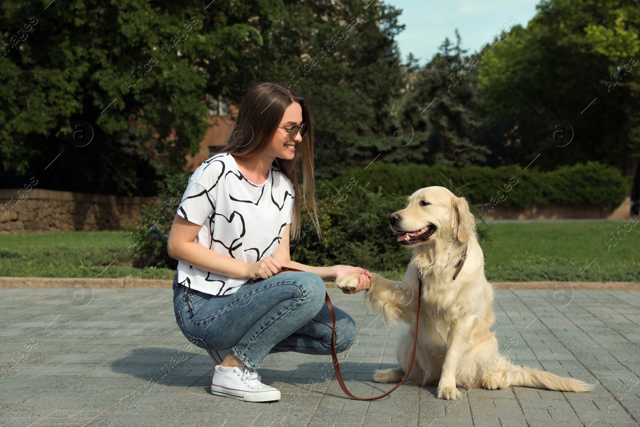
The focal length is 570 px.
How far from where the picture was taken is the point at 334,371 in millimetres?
4461

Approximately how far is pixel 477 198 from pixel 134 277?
2419 cm

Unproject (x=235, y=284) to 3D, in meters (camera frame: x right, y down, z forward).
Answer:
(-0.53, 0.44, 3.54)

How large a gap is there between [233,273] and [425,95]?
31.9 metres

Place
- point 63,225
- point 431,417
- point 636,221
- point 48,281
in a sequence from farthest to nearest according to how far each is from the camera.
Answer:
point 636,221
point 63,225
point 48,281
point 431,417

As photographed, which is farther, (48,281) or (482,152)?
(482,152)

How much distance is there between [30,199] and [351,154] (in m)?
16.9

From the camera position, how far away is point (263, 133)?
3.60m

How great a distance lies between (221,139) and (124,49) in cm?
2077

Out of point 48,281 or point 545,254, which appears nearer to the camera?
point 48,281

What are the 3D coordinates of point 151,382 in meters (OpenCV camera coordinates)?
(-1.19, 1.20, 4.04)

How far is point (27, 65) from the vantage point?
63.0 ft

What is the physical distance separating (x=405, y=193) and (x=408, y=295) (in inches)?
910

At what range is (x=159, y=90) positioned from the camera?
786 inches

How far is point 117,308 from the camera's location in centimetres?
711

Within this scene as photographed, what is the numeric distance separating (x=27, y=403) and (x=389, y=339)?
3222mm

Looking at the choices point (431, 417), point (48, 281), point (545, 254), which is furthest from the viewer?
point (545, 254)

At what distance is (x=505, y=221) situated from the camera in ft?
97.6

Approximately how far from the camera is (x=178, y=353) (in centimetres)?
492

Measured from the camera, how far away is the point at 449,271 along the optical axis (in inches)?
148

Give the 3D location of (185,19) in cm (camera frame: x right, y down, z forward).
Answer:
(-460, -666, 1952)

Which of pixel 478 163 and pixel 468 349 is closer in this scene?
pixel 468 349

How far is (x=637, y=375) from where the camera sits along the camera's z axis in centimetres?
417
